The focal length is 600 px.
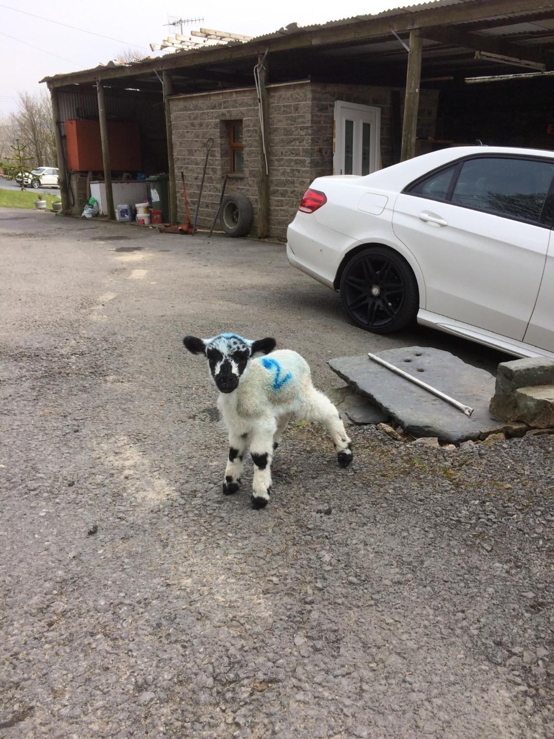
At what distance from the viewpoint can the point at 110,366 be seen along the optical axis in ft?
16.5

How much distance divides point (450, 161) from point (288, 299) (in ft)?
8.88

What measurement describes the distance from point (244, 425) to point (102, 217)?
54.9 feet

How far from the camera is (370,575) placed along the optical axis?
8.29 ft

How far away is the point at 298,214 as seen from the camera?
6504 mm

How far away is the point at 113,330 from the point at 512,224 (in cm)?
378

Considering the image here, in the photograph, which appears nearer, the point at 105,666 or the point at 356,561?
the point at 105,666

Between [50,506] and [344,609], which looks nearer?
[344,609]

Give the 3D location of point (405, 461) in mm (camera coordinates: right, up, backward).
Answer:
(744, -531, -3477)

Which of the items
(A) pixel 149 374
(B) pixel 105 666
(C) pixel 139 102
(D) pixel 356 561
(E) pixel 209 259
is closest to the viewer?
(B) pixel 105 666

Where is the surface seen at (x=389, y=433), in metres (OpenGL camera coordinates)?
(0.72, -0.41, -3.84)

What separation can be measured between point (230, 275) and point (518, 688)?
7408 mm

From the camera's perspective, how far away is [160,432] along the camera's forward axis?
387 cm

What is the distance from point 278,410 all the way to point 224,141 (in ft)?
38.7

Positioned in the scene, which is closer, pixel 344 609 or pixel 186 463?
pixel 344 609

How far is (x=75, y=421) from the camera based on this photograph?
4.02m

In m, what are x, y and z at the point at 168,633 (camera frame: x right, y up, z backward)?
(-0.40, -0.97, -2.21)

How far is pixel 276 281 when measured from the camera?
8.44 metres

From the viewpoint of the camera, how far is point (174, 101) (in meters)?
14.4

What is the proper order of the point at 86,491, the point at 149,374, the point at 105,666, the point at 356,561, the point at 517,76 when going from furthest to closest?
1. the point at 517,76
2. the point at 149,374
3. the point at 86,491
4. the point at 356,561
5. the point at 105,666

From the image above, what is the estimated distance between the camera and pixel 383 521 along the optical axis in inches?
115

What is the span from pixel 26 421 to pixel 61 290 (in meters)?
4.11

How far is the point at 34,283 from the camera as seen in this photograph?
321 inches
